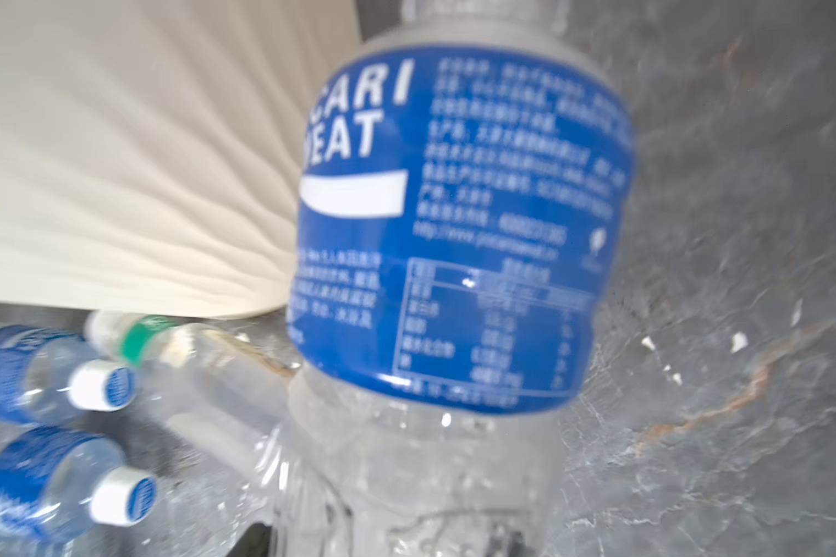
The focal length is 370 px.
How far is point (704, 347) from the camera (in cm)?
21.8
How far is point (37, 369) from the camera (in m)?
0.23
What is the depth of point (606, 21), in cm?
24.2
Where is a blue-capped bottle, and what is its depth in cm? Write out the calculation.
Location: (27, 374)
Opposite edges: (2, 420), (13, 324)
Size in the image = sqrt((13 - 2)^2 + (420 - 324)^2) = 97 px
True size ≈ 5.9 cm
Depth = focal length * true size / size in the image = 370 * 5.9 / 97 = 22.5 cm
